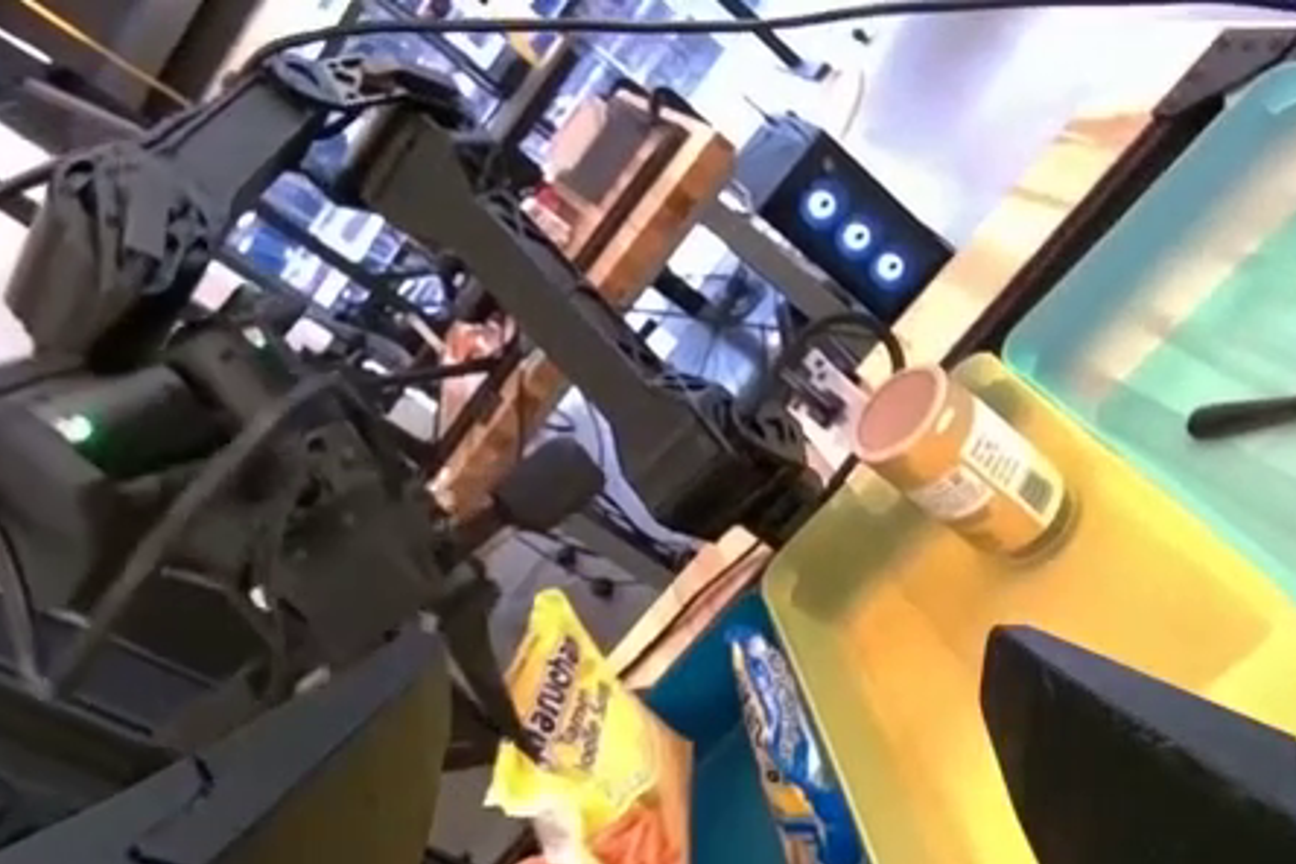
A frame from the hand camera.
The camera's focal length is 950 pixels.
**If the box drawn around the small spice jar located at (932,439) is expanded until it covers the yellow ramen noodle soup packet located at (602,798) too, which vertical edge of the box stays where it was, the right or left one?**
right

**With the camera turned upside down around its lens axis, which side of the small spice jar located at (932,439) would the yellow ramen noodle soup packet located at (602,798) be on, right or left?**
right

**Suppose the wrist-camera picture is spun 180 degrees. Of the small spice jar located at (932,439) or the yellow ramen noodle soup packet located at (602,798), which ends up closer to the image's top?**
the yellow ramen noodle soup packet

